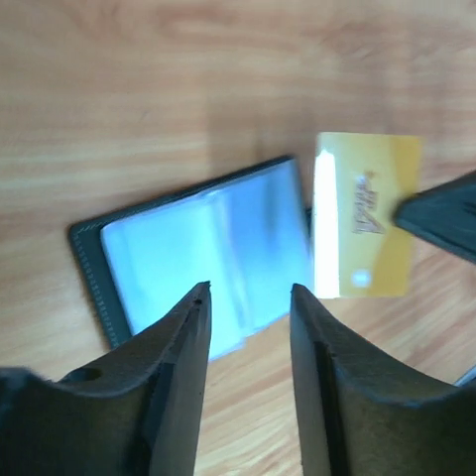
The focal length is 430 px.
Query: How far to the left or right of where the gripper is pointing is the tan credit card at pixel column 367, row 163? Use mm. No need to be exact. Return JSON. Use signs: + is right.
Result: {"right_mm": 58}
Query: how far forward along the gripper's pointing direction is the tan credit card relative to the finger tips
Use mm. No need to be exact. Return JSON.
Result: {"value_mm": 85}
